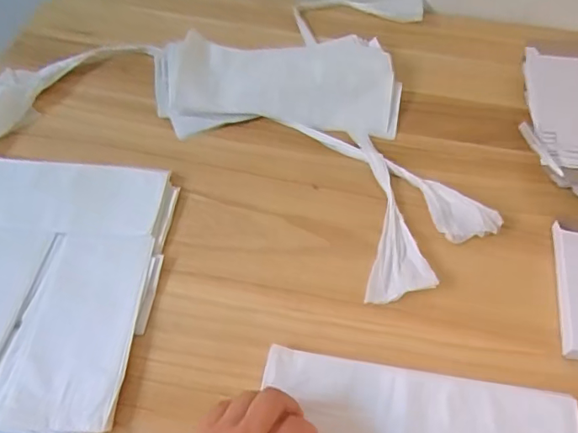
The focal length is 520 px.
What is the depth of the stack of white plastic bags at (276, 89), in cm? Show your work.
Endpoints: (156, 86), (396, 86)
Physical span ≈ 27.8 cm
Span in the image = 396 - 156 = 240 px
Distance = focal length × physical span / span in the image = 520 × 27.8 / 240 = 60.2 cm
